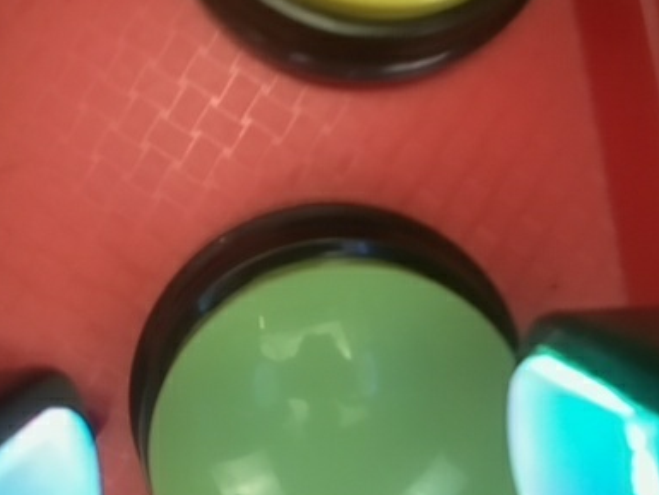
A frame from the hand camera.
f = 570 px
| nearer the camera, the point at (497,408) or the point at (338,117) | the point at (497,408) |
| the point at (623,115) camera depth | 0.13 meters |
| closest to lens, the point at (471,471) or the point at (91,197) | the point at (471,471) |
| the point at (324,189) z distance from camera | 0.13 meters |
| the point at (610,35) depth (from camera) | 0.12 meters |
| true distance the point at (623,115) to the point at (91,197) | 0.12 meters |
